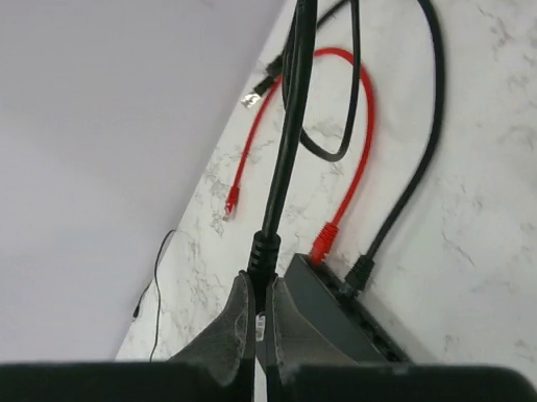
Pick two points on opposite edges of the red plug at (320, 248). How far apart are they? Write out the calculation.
Actual size: about 3.4 cm
Endpoints: (314, 262), (333, 224)
Size in the image = sqrt((333 - 314)^2 + (262 - 224)^2) = 42 px
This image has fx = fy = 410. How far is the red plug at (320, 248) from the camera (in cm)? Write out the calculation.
Distance from the camera = focal length * actual size / size in the image = 410 * 3.4 / 42 = 33.2 cm
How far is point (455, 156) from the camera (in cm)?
24.2
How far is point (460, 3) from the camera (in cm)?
25.6
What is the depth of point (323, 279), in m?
0.298
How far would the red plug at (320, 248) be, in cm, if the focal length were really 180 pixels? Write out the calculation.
Distance from the camera = focal length * actual size / size in the image = 180 * 3.4 / 42 = 14.6 cm
